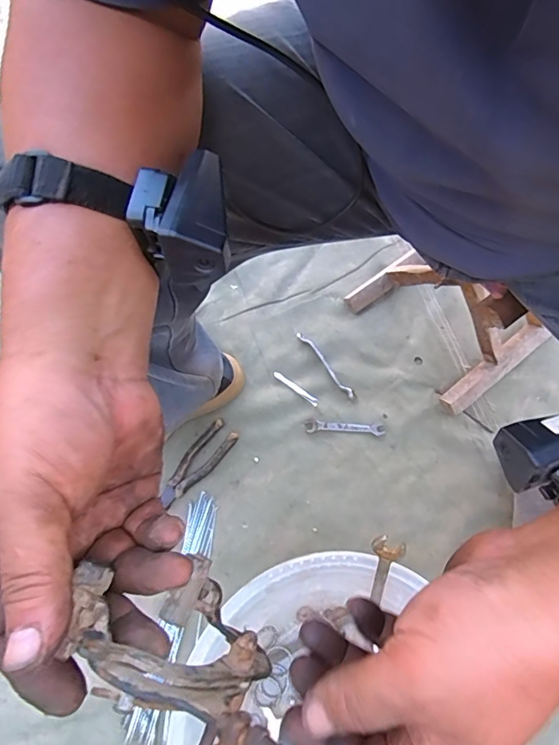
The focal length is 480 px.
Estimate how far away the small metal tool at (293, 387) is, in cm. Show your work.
Opposite edges: (273, 372), (318, 404)
Actual span across the view ≈ 8.5 cm
Apparent span = sqrt((318 - 273)^2 + (404 - 372)^2) = 55 px
Depth = focal length * actual span / apparent span = 480 * 8.5 / 55 = 74.2 cm
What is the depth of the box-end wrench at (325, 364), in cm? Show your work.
Opposite edges: (298, 332), (354, 400)
Actual span across the view ≈ 13.7 cm
Apparent span = sqrt((354 - 298)^2 + (400 - 332)^2) = 88 px
Depth = focal length * actual span / apparent span = 480 * 13.7 / 88 = 74.7 cm
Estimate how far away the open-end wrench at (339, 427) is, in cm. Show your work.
Opposite edges: (304, 426), (384, 430)
Actual span across the view ≈ 12.0 cm
Apparent span = sqrt((384 - 304)^2 + (430 - 426)^2) = 80 px
Depth = focal length * actual span / apparent span = 480 * 12.0 / 80 = 72.0 cm
